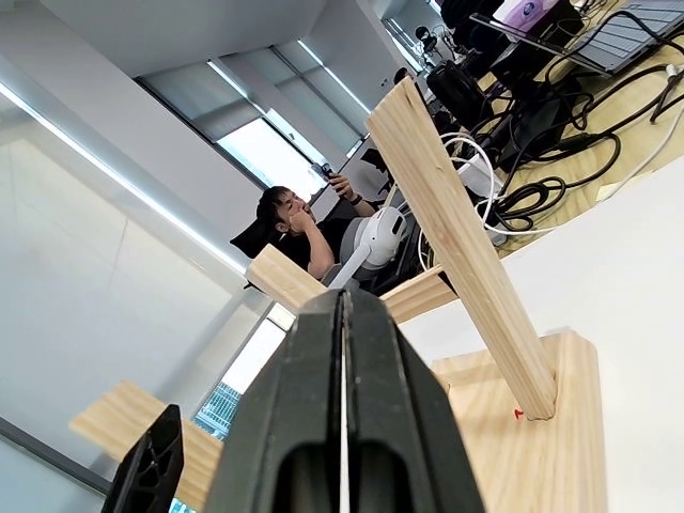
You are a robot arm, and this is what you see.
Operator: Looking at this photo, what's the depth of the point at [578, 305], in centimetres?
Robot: 27.6
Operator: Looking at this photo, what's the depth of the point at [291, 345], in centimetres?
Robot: 7.0
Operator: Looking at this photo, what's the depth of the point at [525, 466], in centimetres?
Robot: 19.4
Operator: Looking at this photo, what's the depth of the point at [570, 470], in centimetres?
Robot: 17.7
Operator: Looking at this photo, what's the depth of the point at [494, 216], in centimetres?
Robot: 43.5
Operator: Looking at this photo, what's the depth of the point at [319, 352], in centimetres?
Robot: 6.8
